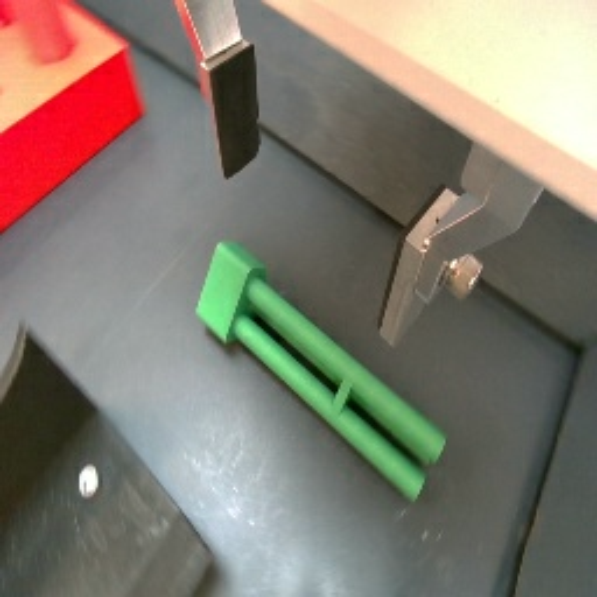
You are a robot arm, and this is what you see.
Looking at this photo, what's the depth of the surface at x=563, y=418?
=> Roughly 207 mm.
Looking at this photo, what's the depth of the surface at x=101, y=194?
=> Roughly 296 mm.
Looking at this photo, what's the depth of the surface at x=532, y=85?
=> Roughly 69 mm.
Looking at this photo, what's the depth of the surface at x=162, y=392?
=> Roughly 225 mm.
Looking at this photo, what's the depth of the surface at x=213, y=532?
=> Roughly 192 mm.
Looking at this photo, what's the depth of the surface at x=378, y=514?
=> Roughly 195 mm.
